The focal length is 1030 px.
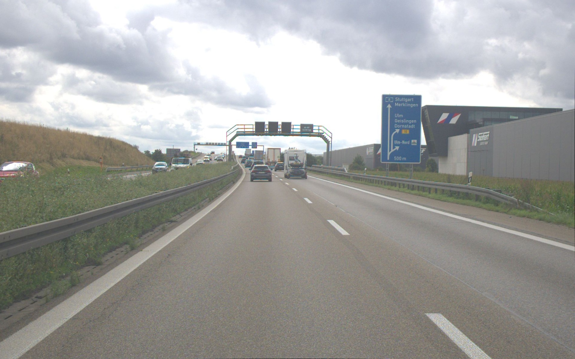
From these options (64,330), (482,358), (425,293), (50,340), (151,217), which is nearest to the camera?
(482,358)

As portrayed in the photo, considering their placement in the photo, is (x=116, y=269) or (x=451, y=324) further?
(x=116, y=269)

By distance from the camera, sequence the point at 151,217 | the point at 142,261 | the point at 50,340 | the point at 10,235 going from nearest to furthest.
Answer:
1. the point at 50,340
2. the point at 10,235
3. the point at 142,261
4. the point at 151,217

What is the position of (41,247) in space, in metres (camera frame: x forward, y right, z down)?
(12.64, -3.01, 0.88)

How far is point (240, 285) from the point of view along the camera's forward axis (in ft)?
42.9

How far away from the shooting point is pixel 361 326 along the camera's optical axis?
9.75 m

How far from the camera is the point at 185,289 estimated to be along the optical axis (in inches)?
494

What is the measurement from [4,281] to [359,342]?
12.2 feet

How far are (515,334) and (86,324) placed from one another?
13.2ft

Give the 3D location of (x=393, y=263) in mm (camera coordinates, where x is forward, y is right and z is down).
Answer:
(16085, 1697, 1361)

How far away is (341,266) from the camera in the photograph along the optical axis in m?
15.4

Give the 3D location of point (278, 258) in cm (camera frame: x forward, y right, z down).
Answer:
(1682, -12, 134)

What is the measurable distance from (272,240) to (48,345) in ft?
38.7

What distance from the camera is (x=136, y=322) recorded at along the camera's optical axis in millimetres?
9936

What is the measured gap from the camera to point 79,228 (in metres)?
15.2

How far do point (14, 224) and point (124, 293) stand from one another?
5.03 ft

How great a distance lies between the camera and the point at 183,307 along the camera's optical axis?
11.0m

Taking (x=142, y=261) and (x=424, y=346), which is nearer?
(x=424, y=346)

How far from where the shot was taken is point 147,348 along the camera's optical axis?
859 cm

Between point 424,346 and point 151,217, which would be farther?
point 151,217

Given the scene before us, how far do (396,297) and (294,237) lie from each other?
9.60 m

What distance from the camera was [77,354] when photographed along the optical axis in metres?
8.39

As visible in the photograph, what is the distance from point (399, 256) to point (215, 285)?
5.00 metres
